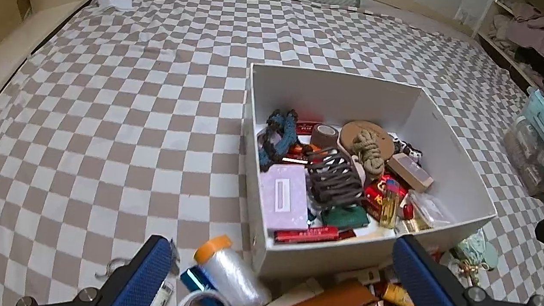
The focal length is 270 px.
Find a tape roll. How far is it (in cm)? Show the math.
Location: (324, 135)
Opposite edges: (311, 134), (338, 139)
Size in the image = √((338 - 311)² + (139 - 134)²) = 27 px
Physical size ≈ 4.2 cm
Distance from the camera = focal length × physical size / size in the image = 270 × 4.2 / 27 = 42.0 cm
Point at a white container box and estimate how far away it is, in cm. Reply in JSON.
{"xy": [336, 98], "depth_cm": 41.8}
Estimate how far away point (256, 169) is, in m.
0.247
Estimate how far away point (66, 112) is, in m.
0.348
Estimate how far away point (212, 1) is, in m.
0.743
